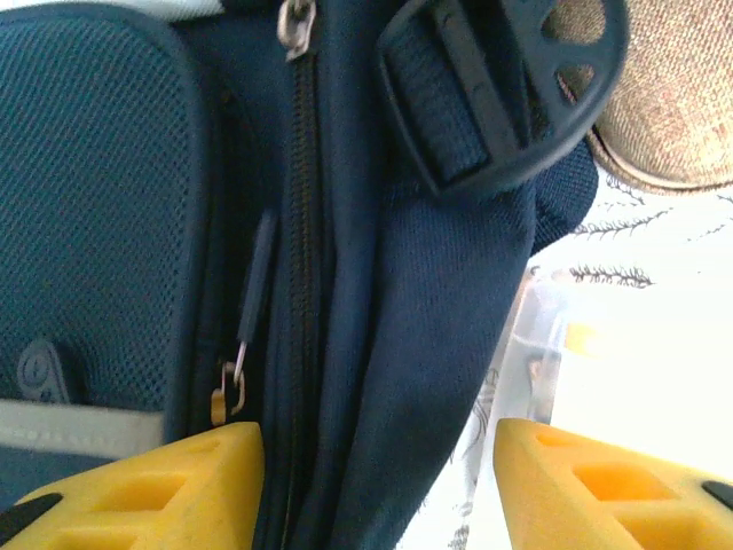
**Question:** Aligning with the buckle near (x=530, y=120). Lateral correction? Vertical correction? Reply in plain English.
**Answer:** 2.2 centimetres to the right and 6.4 centimetres up should do it.

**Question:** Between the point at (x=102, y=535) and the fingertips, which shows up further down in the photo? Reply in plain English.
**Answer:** In the photo, the point at (x=102, y=535) appears further down.

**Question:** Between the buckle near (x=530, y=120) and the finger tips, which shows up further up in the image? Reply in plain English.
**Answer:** The buckle near (x=530, y=120) is further up in the image.

